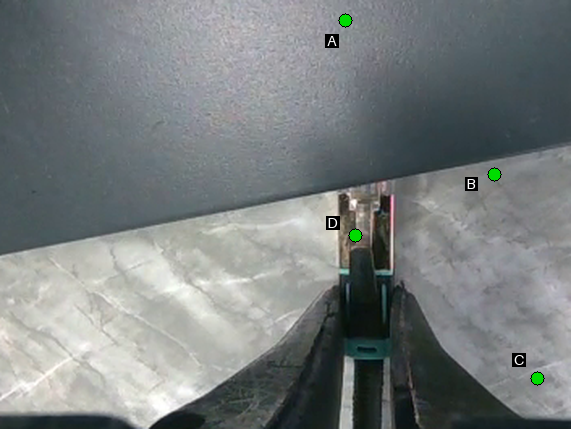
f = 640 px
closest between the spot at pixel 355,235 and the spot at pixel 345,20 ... spot at pixel 345,20
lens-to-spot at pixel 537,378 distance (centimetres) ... 14.6
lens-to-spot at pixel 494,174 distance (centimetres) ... 13.2
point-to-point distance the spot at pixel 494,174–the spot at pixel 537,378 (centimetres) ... 5.3
